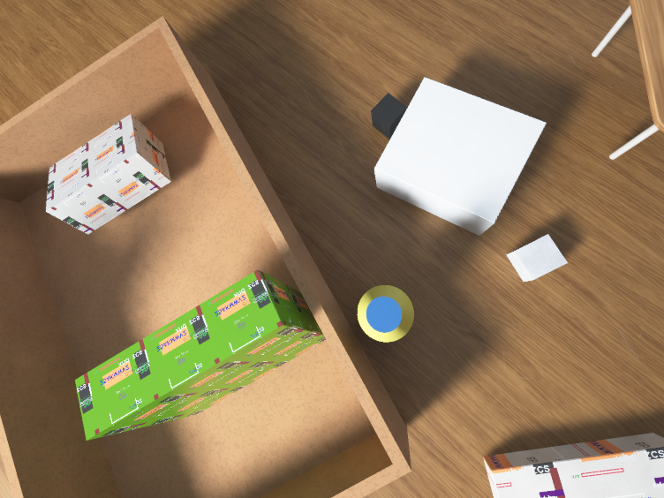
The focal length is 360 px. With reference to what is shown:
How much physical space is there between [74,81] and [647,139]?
2.436ft

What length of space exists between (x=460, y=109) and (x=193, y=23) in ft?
1.565

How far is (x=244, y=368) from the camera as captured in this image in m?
0.383

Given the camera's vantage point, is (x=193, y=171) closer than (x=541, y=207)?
No

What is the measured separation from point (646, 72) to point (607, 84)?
4.36 inches

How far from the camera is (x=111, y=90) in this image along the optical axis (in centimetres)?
50.4

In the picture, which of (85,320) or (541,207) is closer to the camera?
(541,207)

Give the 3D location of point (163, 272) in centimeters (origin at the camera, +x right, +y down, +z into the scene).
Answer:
(-25.1, 3.5, 53.3)

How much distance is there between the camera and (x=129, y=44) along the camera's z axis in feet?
1.520

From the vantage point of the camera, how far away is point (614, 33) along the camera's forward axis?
0.436 meters

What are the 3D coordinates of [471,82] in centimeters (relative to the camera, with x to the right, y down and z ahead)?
(19.5, -23.3, 50.2)

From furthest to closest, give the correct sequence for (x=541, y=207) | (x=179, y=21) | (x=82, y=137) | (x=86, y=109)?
(x=179, y=21) > (x=82, y=137) > (x=86, y=109) > (x=541, y=207)

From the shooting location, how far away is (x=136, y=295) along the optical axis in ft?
1.755

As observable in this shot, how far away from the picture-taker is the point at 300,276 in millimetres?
376

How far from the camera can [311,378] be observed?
473mm

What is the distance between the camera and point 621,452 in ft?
1.235

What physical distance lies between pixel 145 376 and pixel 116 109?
41.7 centimetres
